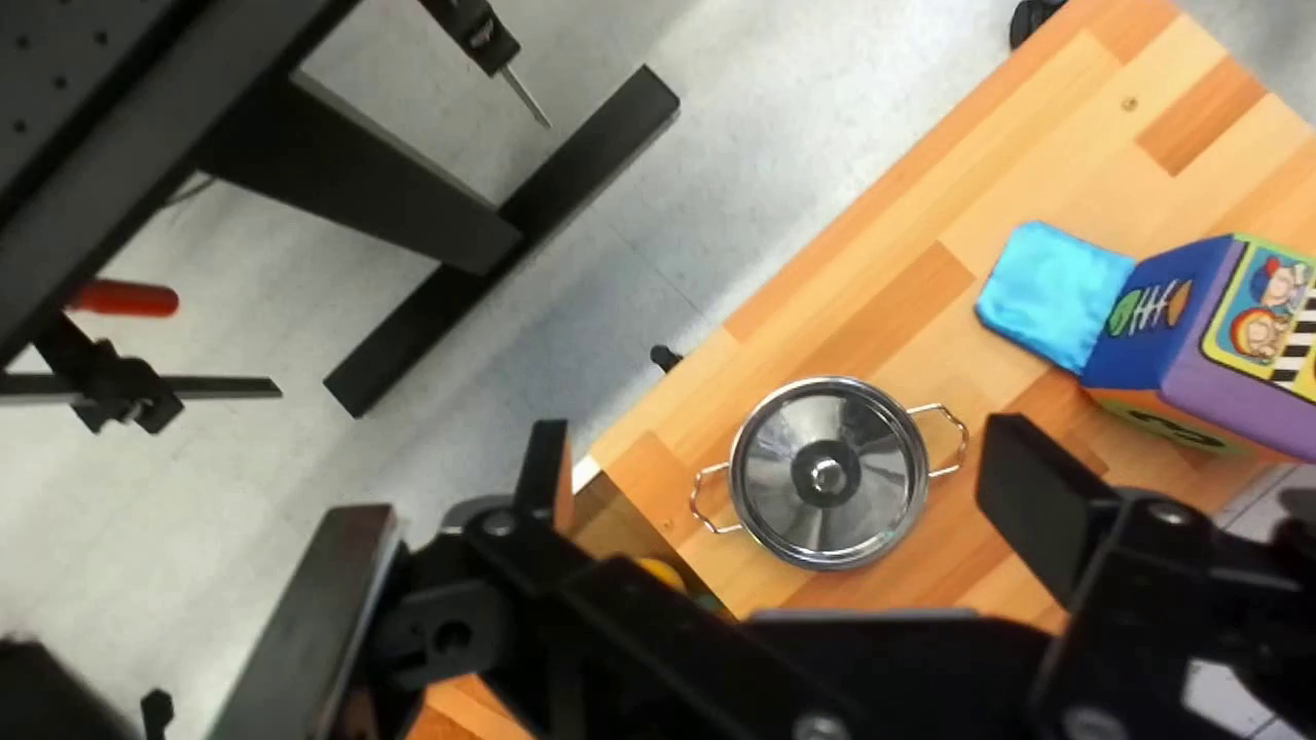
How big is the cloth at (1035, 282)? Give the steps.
Real size ≈ 6.3 cm
Edge pixels: (996, 263), (1106, 318)
Apparent size = sqrt((1106 - 996)^2 + (318 - 263)^2) = 123 px
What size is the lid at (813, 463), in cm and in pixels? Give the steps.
Real size ≈ 10.1 cm
Edge pixels: (747, 419), (909, 527)
Apparent size = sqrt((909 - 747)^2 + (527 - 419)^2) = 195 px
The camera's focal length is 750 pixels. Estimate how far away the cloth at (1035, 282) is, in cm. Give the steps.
Depth = focal length * real size / apparent size = 750 * 6.3 / 123 = 38.4 cm
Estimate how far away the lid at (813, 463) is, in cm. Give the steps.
Depth = focal length * real size / apparent size = 750 * 10.1 / 195 = 38.8 cm
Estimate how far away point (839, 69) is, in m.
0.99
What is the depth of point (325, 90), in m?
0.50
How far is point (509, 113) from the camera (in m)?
1.02
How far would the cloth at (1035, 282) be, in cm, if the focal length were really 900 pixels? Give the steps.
Depth = focal length * real size / apparent size = 900 * 6.3 / 123 = 46.1 cm
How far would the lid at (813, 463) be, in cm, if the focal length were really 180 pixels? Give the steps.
Depth = focal length * real size / apparent size = 180 * 10.1 / 195 = 9.3 cm
